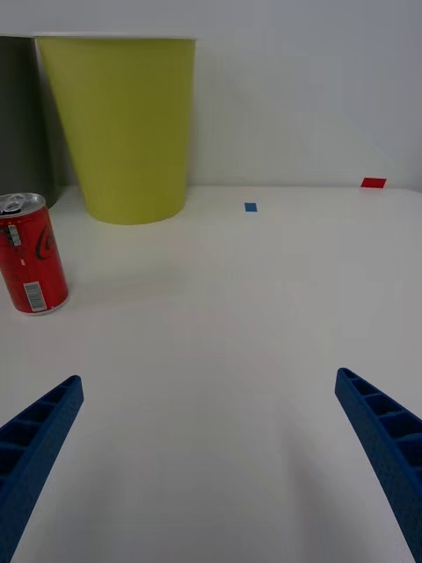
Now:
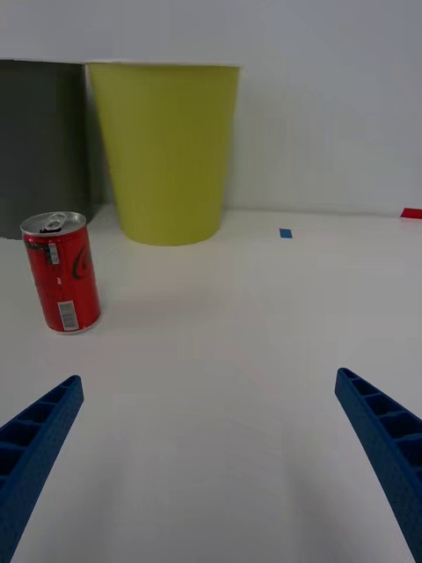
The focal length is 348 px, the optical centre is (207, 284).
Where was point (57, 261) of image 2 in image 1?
[19, 243]
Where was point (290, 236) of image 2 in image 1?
[255, 209]
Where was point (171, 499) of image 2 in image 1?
[143, 456]
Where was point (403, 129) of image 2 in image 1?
[359, 100]
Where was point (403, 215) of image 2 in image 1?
[363, 185]
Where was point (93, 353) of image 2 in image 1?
[63, 331]
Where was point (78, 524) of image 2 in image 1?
[56, 485]
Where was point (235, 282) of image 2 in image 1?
[201, 256]
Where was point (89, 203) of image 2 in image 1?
[52, 185]
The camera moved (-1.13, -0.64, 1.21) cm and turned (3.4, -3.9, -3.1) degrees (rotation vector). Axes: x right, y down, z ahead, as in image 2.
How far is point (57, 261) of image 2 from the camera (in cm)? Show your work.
Match in image 1: (19, 243)
Lens distortion: small
With the camera's turn undone = (19, 243) rotated by (-3.4, 3.9, 3.1) degrees = (51, 256)
Disparity in x = 51 - 57 = -6 px, too small to triangulate
Depth by eye ≈ 28.3 cm
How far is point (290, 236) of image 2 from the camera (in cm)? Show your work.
Match in image 1: (255, 209)
Lens distortion: small
With the camera's turn undone = (255, 209) rotated by (-3.4, 3.9, 3.1) degrees = (282, 233)
Disparity in x = 282 - 290 = -8 px, too small to triangulate
Depth by eye ≈ 54.9 cm
